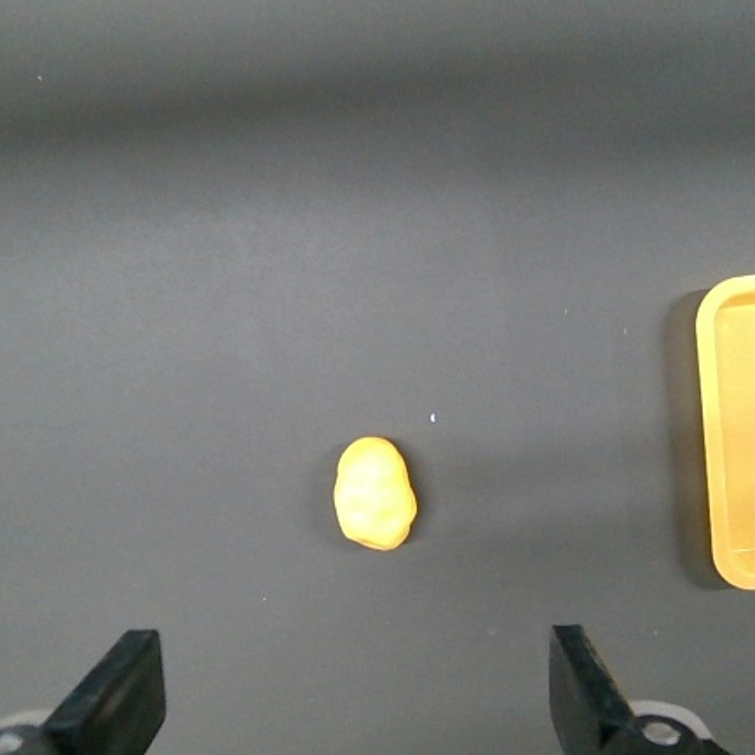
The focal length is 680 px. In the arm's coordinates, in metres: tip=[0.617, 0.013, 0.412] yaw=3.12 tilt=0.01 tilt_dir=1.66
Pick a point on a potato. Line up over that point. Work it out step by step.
Potato: at (374, 494)
Spot straight below the gripper: (389, 447)
Gap right in the picture ~ -0.012 m
Gap up in the picture ~ -0.035 m
Picture right, in the arm's axes = (cos(yaw), sin(yaw)) = (cos(3.12), sin(3.12)) = (-1.000, 0.022)
Picture up, in the arm's axes = (-sin(yaw), cos(yaw)) = (-0.022, -1.000)
Move = gap right * picture right + gap up * picture up = -0.012 * (-1.000, 0.022) + (-0.035) * (-0.022, -1.000) = (0.013, 0.035) m
Goal = tip + move = (0.617, 0.013) + (0.013, 0.035) = (0.630, 0.048) m
Length of the move = sqrt(0.013**2 + 0.035**2) = 0.037 m
Lined up already (within 0.02 m)? 0.037 >= 0.02, so no
